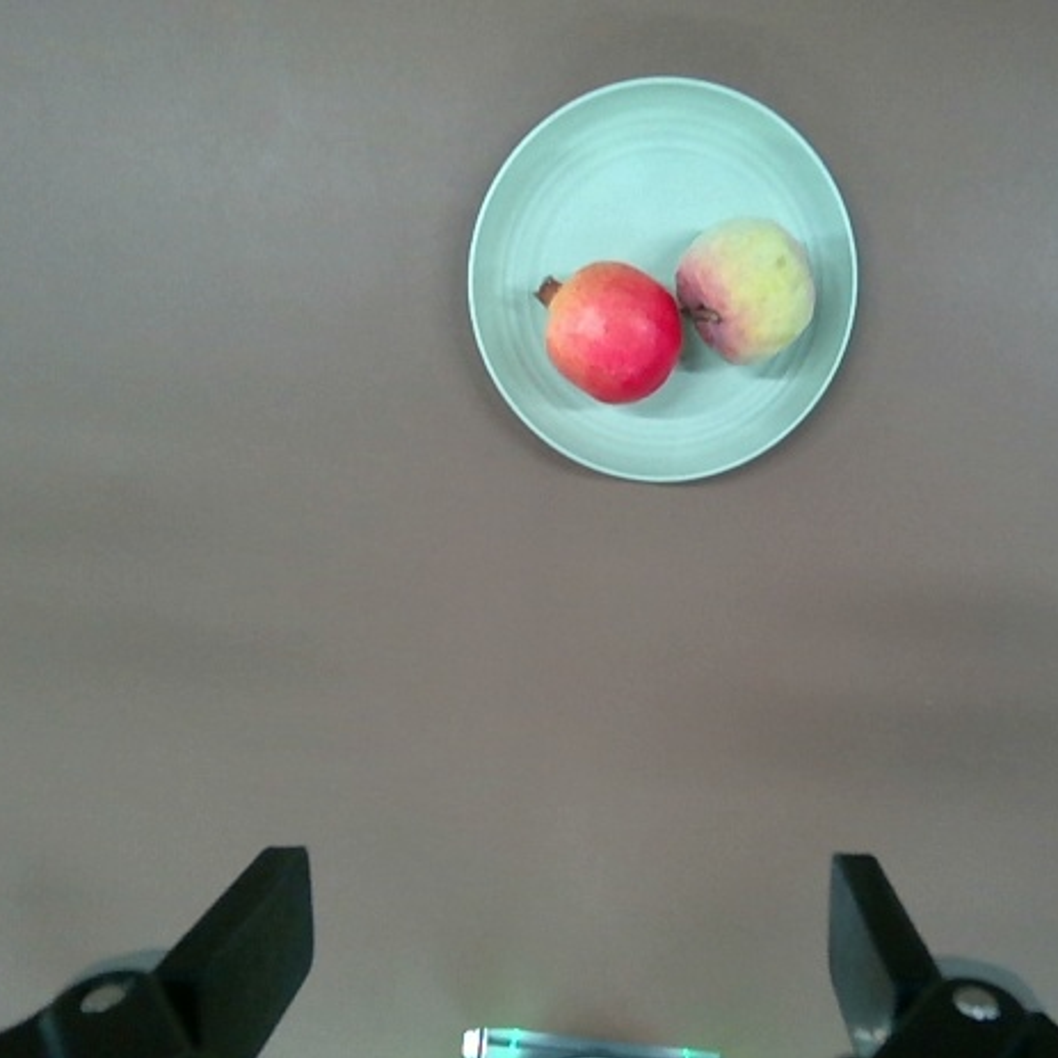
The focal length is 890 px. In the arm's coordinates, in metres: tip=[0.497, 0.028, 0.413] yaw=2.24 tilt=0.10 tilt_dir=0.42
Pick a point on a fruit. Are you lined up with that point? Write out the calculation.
Fruit: at (746, 279)
Spot straight below the gripper: (628, 510)
Offset right in the image ≈ 0.064 m
Offset up in the image ≈ 0.136 m
Image right, in the arm's axes = (cos(yaw), sin(yaw)) = (cos(2.24), sin(2.24)) = (-0.620, 0.784)
Image up, in the arm's axes = (-sin(yaw), cos(yaw)) = (-0.784, -0.620)
Move = offset right × image right + offset up × image up = 0.064 × (-0.620, 0.784) + 0.136 × (-0.784, -0.620) = (-0.146, -0.034) m
Target = tip + move = (0.497, 0.028) + (-0.146, -0.034) = (0.351, -0.006) m
Length of the move = √((-0.146)² + (-0.034)²) = 0.150 m
Lined up (within 0.02 m)? 0.150 ≥ 0.02, so no
